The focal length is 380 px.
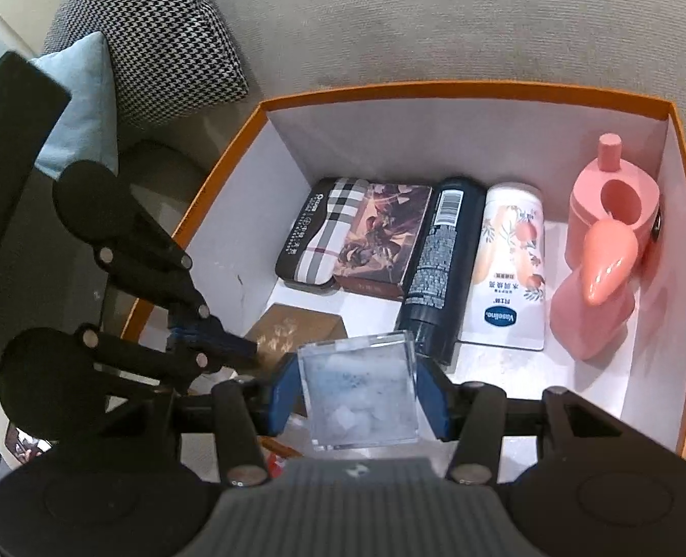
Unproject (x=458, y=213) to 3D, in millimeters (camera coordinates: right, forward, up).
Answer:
(79, 262, 45)

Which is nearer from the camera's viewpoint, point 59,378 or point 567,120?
point 59,378

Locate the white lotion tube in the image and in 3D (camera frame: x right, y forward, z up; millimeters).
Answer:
(510,267), at (108, 239, 8)

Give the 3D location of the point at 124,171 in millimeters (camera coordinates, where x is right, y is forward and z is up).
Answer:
(-330, 509, 161)

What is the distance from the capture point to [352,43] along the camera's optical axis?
11.00 inches

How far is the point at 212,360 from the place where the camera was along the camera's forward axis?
7.48 inches

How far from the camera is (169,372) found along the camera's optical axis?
0.159 meters

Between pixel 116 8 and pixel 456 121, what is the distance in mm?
322

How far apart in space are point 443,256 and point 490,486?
0.683 ft

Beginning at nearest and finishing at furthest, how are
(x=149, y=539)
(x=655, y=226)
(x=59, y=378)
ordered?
(x=149, y=539)
(x=59, y=378)
(x=655, y=226)

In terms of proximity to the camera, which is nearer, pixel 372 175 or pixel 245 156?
pixel 245 156

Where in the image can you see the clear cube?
(359,390)

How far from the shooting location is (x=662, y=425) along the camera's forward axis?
109 millimetres

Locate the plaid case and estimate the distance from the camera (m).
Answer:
(323,231), 0.320 m

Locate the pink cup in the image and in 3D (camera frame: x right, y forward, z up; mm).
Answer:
(617, 195), at (156, 181, 48)

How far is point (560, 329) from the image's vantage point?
0.672ft

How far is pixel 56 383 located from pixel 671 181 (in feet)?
0.962

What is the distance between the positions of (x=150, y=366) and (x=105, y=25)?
34.2 centimetres

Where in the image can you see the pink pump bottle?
(602,297)

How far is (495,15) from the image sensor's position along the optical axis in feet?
0.687

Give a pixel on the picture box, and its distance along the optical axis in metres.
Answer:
[380,241], 0.288 metres

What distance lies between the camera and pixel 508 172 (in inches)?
9.86

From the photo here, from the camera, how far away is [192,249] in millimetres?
266
